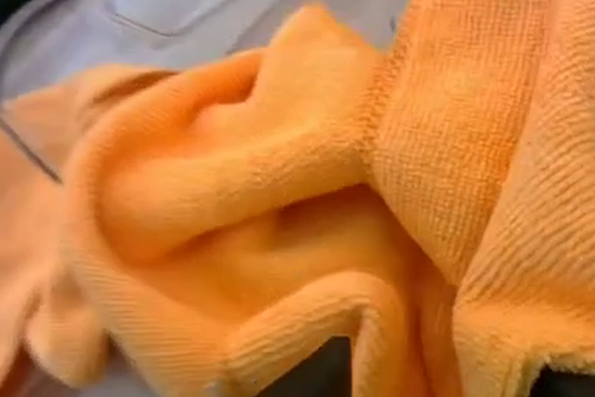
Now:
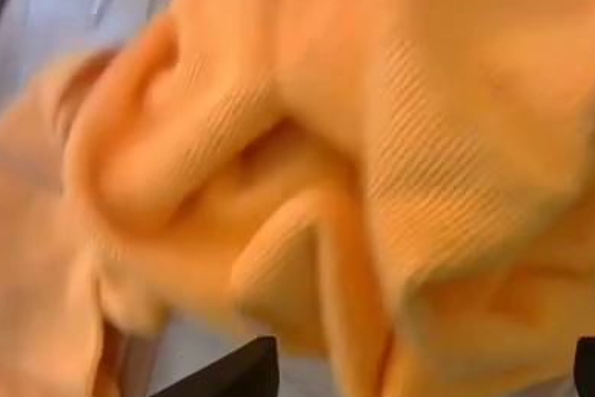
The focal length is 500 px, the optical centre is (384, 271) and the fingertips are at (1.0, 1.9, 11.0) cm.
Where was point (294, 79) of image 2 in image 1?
[392, 146]
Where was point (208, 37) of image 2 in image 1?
[298, 81]
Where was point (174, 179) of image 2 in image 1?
[196, 209]
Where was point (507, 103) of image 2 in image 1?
out of view
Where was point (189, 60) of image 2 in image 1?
[266, 97]
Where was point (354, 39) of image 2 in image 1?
[484, 123]
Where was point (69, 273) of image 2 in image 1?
[14, 276]
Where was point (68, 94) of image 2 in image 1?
[105, 97]
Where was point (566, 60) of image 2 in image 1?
out of view
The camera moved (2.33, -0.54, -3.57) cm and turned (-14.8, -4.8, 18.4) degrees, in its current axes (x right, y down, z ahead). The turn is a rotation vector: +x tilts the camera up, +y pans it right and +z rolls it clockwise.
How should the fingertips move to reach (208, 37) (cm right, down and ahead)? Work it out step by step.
Same point in image 1: (298, 81)
Lens distortion: small
Corrected for the turn = (298, 81) rotated by (14.8, 4.8, -18.4) degrees = (247, -42)
Shift in y = -42 - 37 = -79 px
Pixels from centre = -42 - 271 = -313 px
Depth = (focal length * move down - pixels from centre * move ahead) / shift = (500 * (-0.54) - (-313) * (-3.57)) / (-79) = (-270 - 1117.41) / (-79) = -1387.41 / (-79) = 17.6 cm
Right of the camera = (x - centre x) * depth / focal length = (208 - 384) * 17.6 / 500 = -6.2 cm
Down from the camera = (y - centre y) * depth / focal length = (37 - 271) * 17.6 / 500 = -8.2 cm
Offset = (right, down, depth) - fingertips = (-6.2, -8.2, 17.6) - (1.0, 1.9, 11.0) = (-7.2, -10.1, 6.6) cm
Between the fingers? no
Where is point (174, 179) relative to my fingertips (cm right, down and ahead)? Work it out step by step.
Same point in image 1: (196, 209)
Lens distortion: small
Corrected for the turn = (196, 209) rotated by (14.8, 4.8, -18.4) degrees = (203, 136)
Shift in y = 136 - 179 = -43 px
Pixels from centre = 136 - 271 = -135 px
Depth = (focal length * move down - pixels from centre * move ahead) / shift = (500 * (-0.54) - (-135) * (-3.57)) / (-43) = (-270 - 481.95) / (-43) = -751.95 / (-43) = 17.5 cm
Right of the camera = (x - centre x) * depth / focal length = (174 - 384) * 17.5 / 500 = -7.3 cm
Down from the camera = (y - centre y) * depth / focal length = (179 - 271) * 17.5 / 500 = -3.2 cm
Offset = (right, down, depth) - fingertips = (-7.3, -3.2, 17.5) - (1.0, 1.9, 11.0) = (-8.3, -5.1, 6.5) cm
Between the fingers? no
